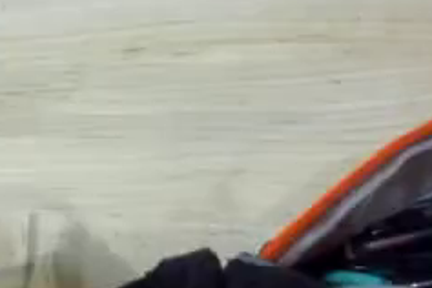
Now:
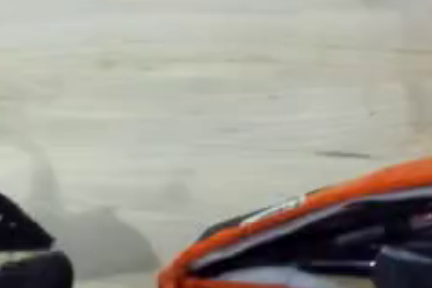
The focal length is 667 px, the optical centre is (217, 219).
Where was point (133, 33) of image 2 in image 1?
[164, 14]
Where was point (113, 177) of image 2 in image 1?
[148, 181]
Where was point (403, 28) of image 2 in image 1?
out of view
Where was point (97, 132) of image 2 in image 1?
[126, 129]
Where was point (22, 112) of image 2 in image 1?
[36, 108]
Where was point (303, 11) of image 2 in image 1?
out of view
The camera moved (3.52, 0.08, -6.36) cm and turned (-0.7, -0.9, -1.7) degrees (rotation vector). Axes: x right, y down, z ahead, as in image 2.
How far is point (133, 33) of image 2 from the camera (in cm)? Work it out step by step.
Same point in image 1: (164, 14)
Lens distortion: small
Corrected for the turn = (164, 14) rotated by (0.7, 0.9, 1.7) degrees = (181, 4)
Parallax in x = 181 - 133 = 48 px
Pixels from centre = 181 - 217 = -36 px
Depth = (focal length · move right - pixels from centre · move ahead) / parallax = (667 · 3.52 - (-36) · (-6.36)) / 48 = (2347.84 - 228.96) / 48 = 2118.88 / 48 = 44.1 cm
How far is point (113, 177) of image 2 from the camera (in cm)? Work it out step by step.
Same point in image 1: (148, 181)
Lens distortion: small
Corrected for the turn = (148, 181) rotated by (0.7, 0.9, 1.7) degrees = (160, 171)
Parallax in x = 160 - 113 = 47 px
Pixels from centre = 160 - 217 = -57 px
Depth = (focal length · move right - pixels from centre · move ahead) / parallax = (667 · 3.52 - (-57) · (-6.36)) / 47 = (2347.84 - 362.52) / 47 = 1985.32 / 47 = 42.2 cm
